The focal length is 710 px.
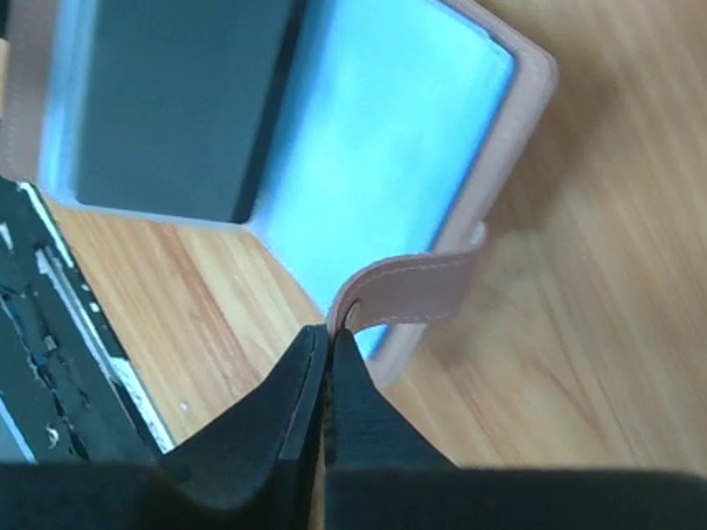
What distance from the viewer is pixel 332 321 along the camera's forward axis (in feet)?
0.47

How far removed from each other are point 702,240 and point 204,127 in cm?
13.7

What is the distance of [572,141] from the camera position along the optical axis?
179 mm

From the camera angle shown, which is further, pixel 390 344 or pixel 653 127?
pixel 390 344

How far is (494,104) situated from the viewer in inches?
6.60

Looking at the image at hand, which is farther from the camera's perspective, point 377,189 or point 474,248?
point 377,189

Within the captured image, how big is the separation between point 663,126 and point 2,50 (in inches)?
10.08

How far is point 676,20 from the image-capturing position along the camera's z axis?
0.16 meters

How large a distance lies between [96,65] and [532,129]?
0.378 feet

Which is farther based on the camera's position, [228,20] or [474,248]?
[228,20]

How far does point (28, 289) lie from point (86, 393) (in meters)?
0.06

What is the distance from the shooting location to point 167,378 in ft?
1.00

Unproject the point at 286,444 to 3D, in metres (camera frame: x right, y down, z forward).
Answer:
(-0.008, 0.022, 0.087)

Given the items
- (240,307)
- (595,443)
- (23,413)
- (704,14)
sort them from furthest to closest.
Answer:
(23,413), (240,307), (595,443), (704,14)

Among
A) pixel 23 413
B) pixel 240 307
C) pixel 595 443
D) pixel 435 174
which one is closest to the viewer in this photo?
pixel 435 174

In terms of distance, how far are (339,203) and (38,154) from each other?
9.0 centimetres

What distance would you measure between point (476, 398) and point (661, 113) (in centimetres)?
10.2

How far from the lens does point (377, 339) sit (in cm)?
19.1

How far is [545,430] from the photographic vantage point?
21.3cm

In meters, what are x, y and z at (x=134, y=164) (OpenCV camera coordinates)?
(-0.064, -0.030, 0.209)

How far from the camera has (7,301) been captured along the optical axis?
349 mm

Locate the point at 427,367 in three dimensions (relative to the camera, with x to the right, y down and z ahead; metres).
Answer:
(0.024, 0.033, 0.228)

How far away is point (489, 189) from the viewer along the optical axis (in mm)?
178
